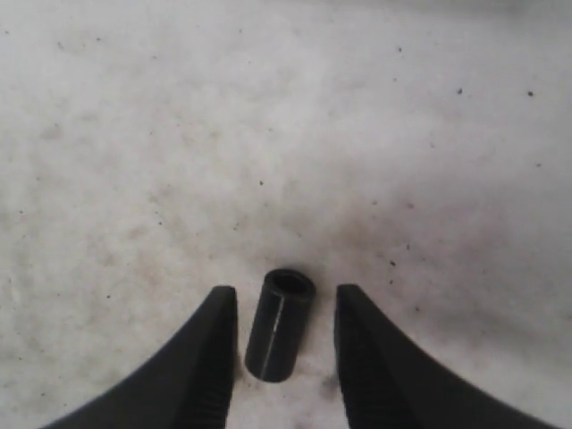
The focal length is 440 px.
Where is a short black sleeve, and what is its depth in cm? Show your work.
Location: (279, 323)
Opposite edges: (264, 381), (294, 270)
Apparent size = sqrt((294 - 264)^2 + (381 - 270)^2) = 115 px
Actual size ≈ 3.9 cm
Distance = focal length * actual size / apparent size = 440 * 3.9 / 115 = 14.9 cm
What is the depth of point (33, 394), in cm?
19.5
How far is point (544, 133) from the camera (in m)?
0.129
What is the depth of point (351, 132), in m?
0.139
